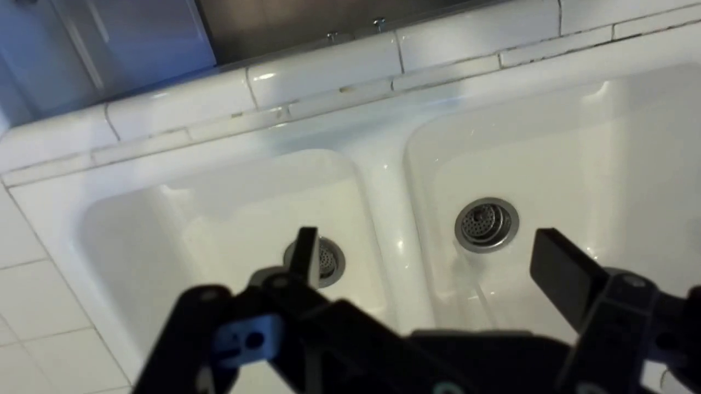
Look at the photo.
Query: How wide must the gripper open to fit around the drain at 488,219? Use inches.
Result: 4.4 in
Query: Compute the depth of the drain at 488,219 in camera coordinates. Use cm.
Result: 70.9 cm
